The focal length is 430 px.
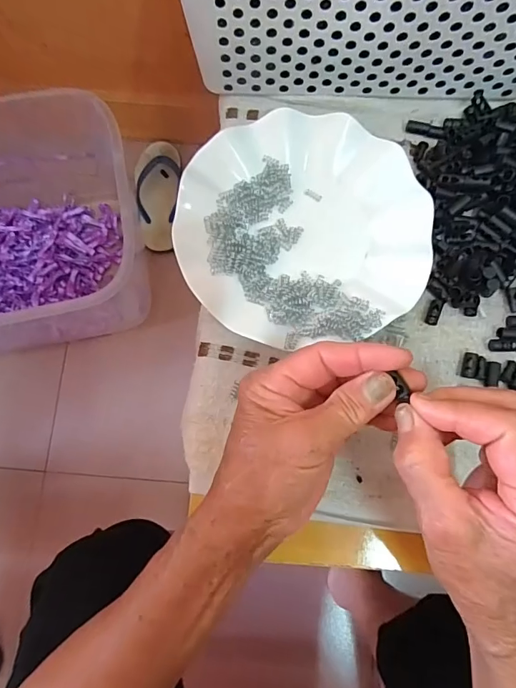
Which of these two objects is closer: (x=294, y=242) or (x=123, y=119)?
(x=294, y=242)

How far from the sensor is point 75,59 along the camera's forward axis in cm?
74.2

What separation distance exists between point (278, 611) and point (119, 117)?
961 mm

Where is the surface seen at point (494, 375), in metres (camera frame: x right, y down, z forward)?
(0.168, 0.023, 0.305)

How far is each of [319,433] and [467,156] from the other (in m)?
0.250

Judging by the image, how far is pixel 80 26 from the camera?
0.672 metres

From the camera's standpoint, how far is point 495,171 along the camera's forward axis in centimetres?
31.7

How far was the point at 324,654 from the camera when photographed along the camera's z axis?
2.311 ft

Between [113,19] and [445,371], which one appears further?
[113,19]

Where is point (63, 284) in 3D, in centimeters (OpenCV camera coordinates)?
(-36.2, -11.0, 80.2)

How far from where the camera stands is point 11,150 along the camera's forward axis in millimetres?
856

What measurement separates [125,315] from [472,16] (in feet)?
2.263

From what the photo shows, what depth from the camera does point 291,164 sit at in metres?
0.343

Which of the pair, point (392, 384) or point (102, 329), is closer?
point (392, 384)

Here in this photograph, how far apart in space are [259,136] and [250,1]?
8.3 cm

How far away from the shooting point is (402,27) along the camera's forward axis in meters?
0.291

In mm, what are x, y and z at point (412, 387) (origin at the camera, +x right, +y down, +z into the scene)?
(83, 23, 231)

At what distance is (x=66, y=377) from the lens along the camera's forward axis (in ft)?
2.624

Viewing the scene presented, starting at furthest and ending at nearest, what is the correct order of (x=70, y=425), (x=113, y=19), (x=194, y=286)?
(x=70, y=425) > (x=113, y=19) > (x=194, y=286)

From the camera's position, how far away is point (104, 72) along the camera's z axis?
30.95 inches

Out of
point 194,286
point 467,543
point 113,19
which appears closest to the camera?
point 467,543

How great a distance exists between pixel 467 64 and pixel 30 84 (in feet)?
2.574

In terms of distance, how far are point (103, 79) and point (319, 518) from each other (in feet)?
2.817
